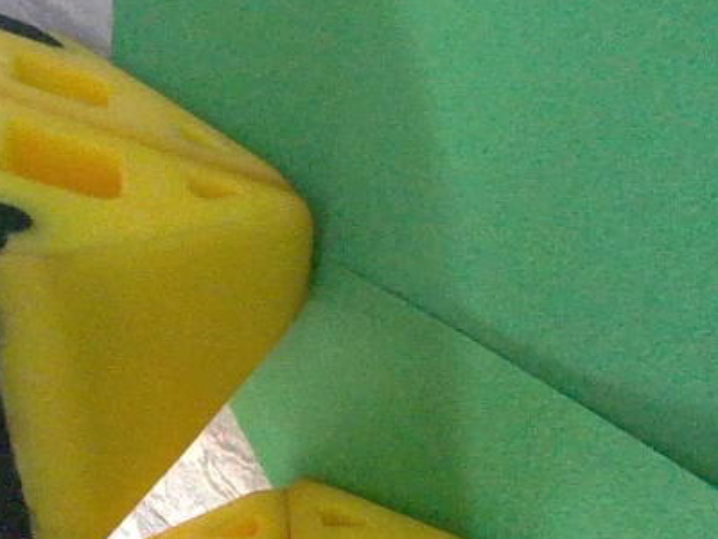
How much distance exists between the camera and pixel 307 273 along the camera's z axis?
8.1 centimetres

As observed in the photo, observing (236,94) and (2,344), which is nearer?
(2,344)

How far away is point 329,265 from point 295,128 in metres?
0.016

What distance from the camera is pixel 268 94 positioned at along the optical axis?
7.7cm

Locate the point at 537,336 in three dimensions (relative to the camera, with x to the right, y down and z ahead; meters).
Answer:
(0.017, 0.006, 0.069)

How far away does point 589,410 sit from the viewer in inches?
2.68

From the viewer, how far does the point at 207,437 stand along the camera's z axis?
0.103 meters

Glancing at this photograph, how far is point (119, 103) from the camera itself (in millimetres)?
73

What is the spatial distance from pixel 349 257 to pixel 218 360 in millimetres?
19

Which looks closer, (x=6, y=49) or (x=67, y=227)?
(x=67, y=227)

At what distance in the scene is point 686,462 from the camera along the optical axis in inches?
2.55

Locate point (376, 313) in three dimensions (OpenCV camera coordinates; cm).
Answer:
(0.2, 0.5, 7.8)

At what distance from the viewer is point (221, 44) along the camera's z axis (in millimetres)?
79

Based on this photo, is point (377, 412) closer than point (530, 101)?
No

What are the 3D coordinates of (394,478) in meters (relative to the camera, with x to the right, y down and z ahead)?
(0.004, 0.025, 0.084)

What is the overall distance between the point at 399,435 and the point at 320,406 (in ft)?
0.036

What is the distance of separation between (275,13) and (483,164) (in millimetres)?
28

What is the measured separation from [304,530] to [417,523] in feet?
0.042

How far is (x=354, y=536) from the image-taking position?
7.7 cm

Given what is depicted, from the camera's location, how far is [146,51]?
0.086 meters

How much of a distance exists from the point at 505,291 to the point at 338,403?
2.7 cm
